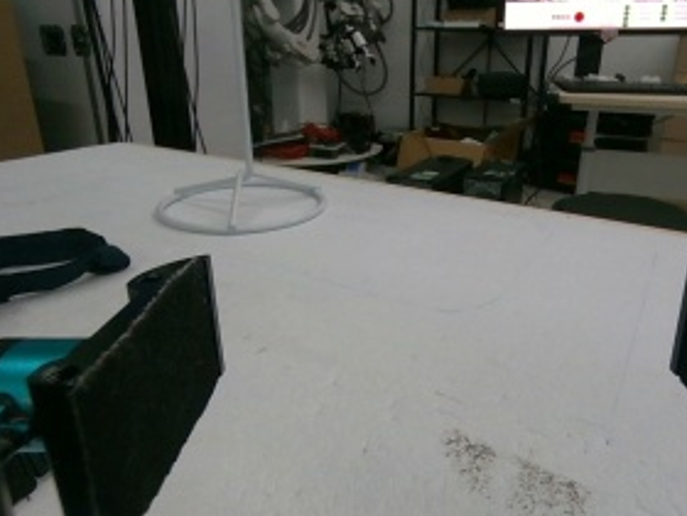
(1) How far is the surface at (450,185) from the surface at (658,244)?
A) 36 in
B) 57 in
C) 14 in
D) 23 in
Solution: B) 57 in
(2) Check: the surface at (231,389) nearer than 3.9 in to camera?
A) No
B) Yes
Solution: A) No
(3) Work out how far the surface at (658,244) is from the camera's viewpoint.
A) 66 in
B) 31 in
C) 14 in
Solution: C) 14 in
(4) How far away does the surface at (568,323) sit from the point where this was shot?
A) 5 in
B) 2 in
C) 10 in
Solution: C) 10 in
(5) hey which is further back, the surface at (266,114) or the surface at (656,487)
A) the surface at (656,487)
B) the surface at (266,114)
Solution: B) the surface at (266,114)
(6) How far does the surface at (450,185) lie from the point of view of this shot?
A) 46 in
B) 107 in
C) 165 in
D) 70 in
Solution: D) 70 in
